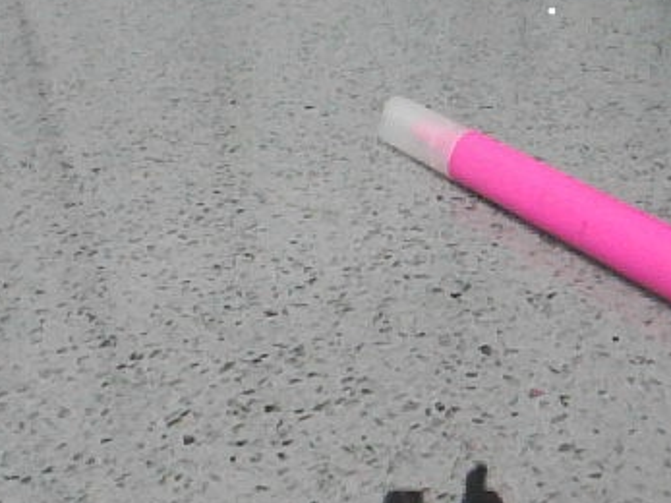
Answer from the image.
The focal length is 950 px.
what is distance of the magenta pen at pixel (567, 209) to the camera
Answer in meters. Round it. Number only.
0.24

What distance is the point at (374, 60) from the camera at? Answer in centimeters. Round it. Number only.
37

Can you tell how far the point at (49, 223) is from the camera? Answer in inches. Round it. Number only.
11

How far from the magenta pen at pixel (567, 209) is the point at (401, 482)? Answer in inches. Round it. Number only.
4

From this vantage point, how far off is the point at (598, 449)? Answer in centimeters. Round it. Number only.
18

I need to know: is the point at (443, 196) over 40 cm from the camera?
no

